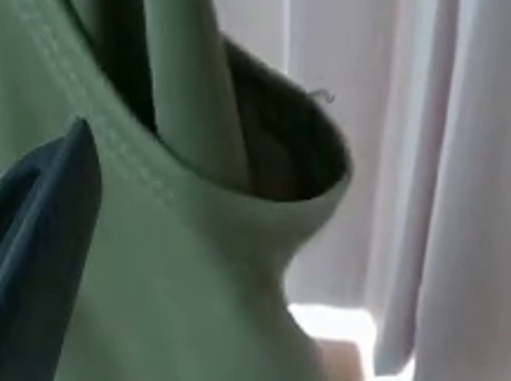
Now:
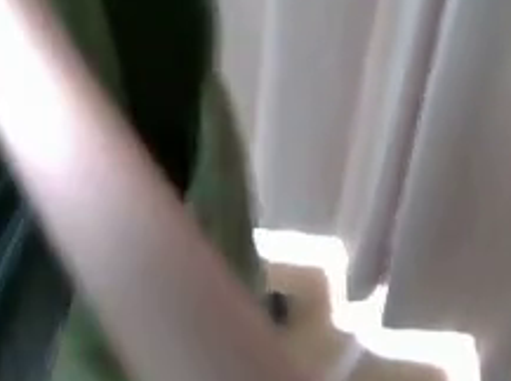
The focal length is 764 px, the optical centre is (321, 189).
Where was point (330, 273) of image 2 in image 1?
[362, 348]
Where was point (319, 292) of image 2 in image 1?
[352, 367]
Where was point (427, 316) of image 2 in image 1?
out of view
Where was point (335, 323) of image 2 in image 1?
out of view
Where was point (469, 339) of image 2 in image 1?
out of view
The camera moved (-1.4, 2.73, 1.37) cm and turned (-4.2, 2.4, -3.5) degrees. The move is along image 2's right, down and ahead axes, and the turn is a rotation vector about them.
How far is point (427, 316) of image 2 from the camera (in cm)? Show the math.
Same point in image 1: out of view, so can't triangulate
Depth by eye: about 99.7 cm
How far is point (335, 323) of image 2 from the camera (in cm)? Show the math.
Same point in image 1: out of view, so can't triangulate
Depth by eye: about 102.7 cm
